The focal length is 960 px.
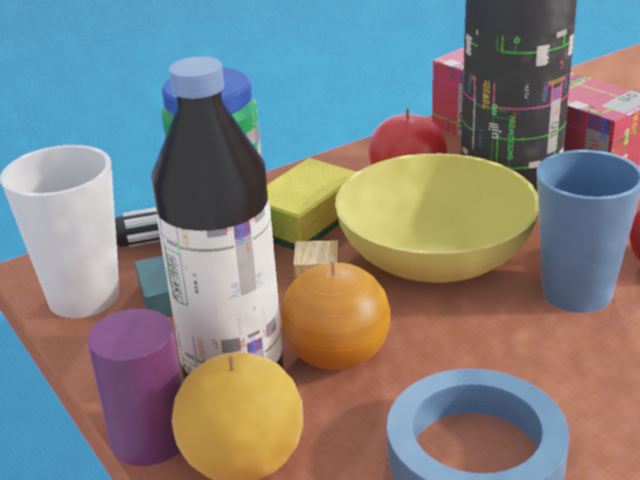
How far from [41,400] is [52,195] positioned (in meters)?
1.059

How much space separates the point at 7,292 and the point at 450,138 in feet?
1.457

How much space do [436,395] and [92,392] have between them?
0.760ft

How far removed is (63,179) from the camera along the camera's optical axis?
0.727m

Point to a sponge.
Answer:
(305,202)

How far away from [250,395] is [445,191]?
336 millimetres

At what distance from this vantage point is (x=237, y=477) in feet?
1.783

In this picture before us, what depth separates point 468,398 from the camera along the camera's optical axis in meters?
0.605

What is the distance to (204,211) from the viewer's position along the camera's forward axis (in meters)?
0.557

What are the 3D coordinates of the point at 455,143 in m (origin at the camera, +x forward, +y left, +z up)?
(0.938, -0.132, 0.094)

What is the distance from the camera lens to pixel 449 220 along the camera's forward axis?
0.802 metres

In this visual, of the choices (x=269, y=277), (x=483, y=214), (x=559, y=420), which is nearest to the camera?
(x=559, y=420)

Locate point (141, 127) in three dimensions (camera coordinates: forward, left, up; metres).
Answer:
(2.548, 0.473, 0.298)

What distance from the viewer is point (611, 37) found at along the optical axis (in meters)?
2.933

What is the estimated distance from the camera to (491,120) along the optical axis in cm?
78.8

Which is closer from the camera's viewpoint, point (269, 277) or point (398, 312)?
point (269, 277)

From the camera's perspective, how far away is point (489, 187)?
2.606 ft

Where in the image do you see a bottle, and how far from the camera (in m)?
(215, 225), 0.562 m

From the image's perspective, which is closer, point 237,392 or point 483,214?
point 237,392
